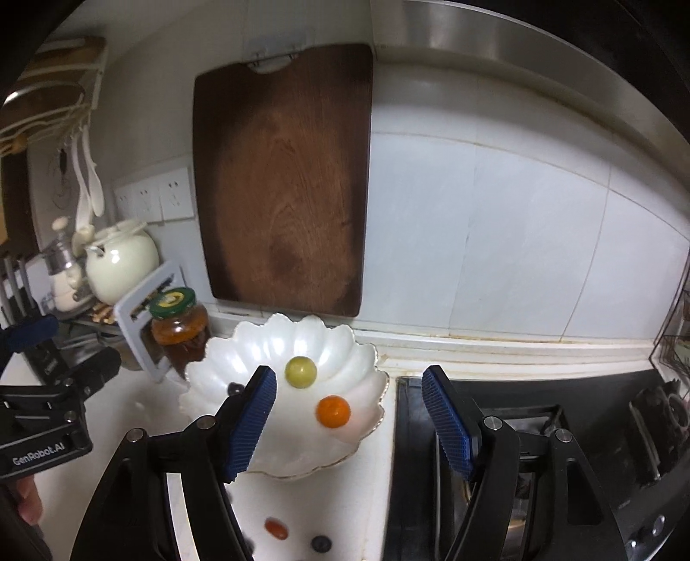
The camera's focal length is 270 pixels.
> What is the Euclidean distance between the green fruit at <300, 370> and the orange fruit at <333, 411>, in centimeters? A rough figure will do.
9 cm
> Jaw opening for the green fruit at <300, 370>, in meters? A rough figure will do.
0.05 m
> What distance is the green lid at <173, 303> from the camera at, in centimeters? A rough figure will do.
34 cm
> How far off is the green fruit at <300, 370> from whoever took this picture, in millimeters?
379 mm
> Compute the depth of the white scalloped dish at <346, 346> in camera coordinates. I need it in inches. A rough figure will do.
16 in
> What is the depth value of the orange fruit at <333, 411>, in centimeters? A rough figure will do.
32 cm
